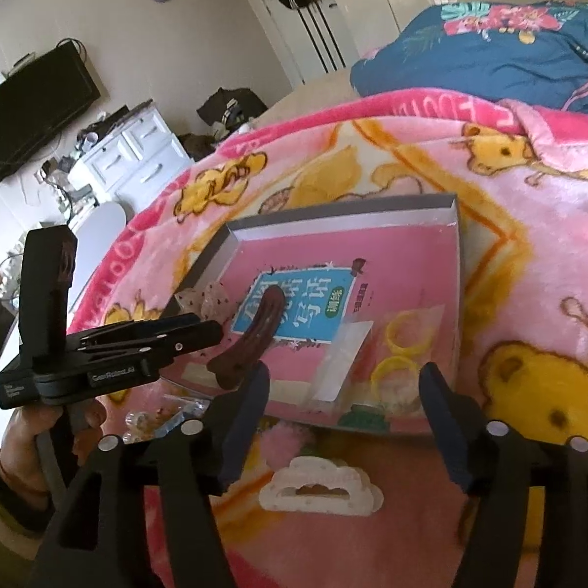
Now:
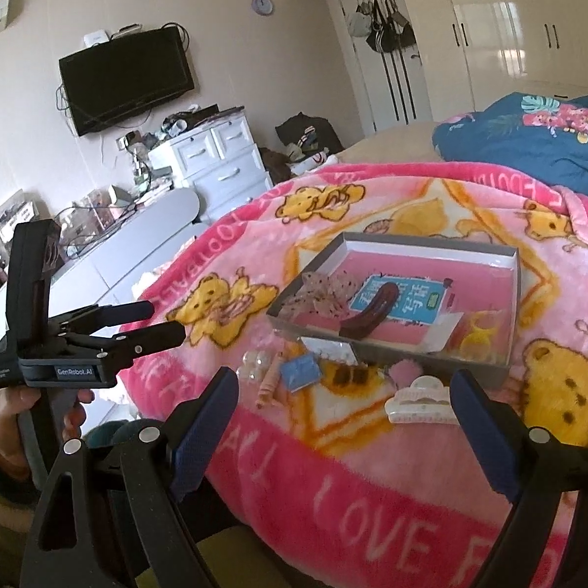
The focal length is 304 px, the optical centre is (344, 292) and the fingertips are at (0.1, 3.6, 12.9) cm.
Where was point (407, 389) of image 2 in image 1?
[286, 470]
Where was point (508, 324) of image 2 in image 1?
[449, 328]
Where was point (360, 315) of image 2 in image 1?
[239, 341]
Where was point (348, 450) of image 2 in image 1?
[240, 538]
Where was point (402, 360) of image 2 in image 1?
[277, 424]
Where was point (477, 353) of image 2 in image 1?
[398, 386]
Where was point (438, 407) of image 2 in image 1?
[328, 502]
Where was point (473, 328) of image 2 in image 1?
[389, 348]
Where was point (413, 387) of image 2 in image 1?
[293, 468]
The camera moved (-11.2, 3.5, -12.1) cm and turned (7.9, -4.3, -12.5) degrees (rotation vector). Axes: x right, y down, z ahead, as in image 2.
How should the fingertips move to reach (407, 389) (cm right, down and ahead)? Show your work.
Same point in image 1: (286, 470)
Lens distortion: too large to triangulate
Depth by eye: about 27.6 cm
Right of the camera: about 6.0 cm
Down from the camera: about 9.3 cm
Offset = (right, down, depth) - fingertips = (6.0, 9.3, 27.6) - (0.1, 3.6, 12.9) = (5.9, 5.7, 14.7) cm
Would the fingertips close on that exact spot? no
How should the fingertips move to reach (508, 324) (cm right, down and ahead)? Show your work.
Same point in image 1: (449, 328)
Lens distortion: large, but it has little effect on this depth
Corrected for the turn = (449, 328) rotated by (-7.9, 4.3, 12.5) degrees = (463, 399)
Shift in y = 399 - 324 = 75 px
Pixels from centre = 399 - 292 = 107 px
Depth = (focal length * move down - pixels from centre * move ahead) / shift = (304 * 3.5 - 107 * (-12.1)) / 75 = (1064 - (-1294.7)) / 75 = 2358.7 / 75 = 31.4 cm
Right of the camera: about 19.1 cm
Down from the camera: about 3.7 cm
Offset = (right, down, depth) - fingertips = (19.1, 3.7, 31.4) - (0.1, 3.6, 12.9) = (19.0, 0.1, 18.5) cm
Would the fingertips close on that exact spot? no
